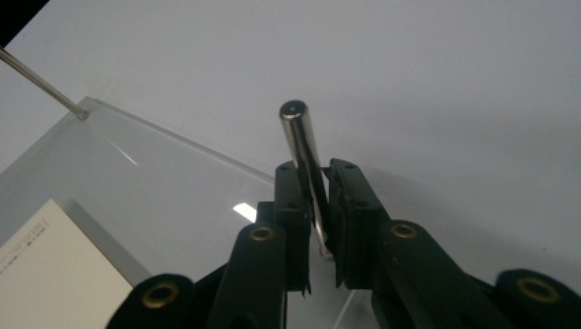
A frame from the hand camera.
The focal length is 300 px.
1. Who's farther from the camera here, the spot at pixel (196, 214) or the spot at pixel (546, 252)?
The spot at pixel (196, 214)
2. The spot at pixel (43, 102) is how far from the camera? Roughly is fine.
268mm
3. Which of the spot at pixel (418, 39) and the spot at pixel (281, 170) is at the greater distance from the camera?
The spot at pixel (418, 39)
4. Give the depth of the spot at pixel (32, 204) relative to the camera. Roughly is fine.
200mm
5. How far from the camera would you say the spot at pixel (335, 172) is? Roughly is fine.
90mm
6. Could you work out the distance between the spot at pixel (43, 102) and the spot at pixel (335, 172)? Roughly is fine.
303mm
